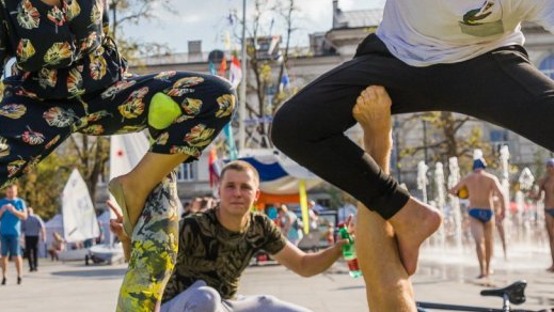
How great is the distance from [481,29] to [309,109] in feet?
2.59

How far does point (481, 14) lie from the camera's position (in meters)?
3.56

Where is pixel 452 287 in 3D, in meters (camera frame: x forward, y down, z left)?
(12.31, 1.81, -2.40)

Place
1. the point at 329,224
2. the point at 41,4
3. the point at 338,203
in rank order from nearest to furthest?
the point at 41,4 < the point at 329,224 < the point at 338,203

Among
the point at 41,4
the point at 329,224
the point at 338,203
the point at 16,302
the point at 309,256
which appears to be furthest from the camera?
the point at 338,203

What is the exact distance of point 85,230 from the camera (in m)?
33.5

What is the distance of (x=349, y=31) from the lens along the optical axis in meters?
56.5

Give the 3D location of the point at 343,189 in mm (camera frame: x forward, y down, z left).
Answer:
(3928, 148, -292)

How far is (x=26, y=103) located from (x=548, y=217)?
13.7m

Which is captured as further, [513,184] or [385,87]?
[513,184]

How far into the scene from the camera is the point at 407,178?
175ft

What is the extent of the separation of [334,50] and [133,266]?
181ft

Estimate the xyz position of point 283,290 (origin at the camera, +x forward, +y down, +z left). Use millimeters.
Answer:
(14063, 2120, -95)

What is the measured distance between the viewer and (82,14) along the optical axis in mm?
3606

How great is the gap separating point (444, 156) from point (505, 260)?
2885 centimetres

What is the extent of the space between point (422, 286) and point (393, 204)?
354 inches

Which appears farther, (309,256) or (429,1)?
(309,256)

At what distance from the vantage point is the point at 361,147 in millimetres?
3918

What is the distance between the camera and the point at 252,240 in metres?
6.02

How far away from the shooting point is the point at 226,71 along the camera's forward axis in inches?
1130

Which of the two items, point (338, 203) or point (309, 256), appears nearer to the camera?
point (309, 256)

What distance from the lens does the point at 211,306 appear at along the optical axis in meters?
5.65

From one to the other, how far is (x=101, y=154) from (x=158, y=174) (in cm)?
3843
